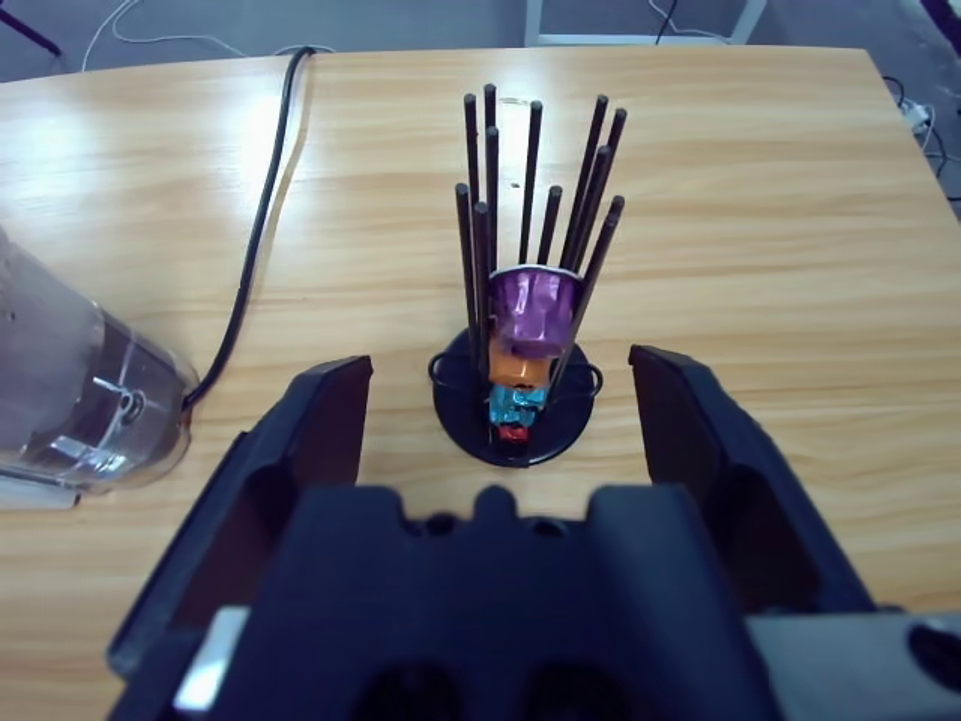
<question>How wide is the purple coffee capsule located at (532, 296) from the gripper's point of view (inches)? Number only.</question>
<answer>1.1</answer>
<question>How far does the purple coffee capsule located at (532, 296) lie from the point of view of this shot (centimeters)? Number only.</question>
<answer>14.6</answer>
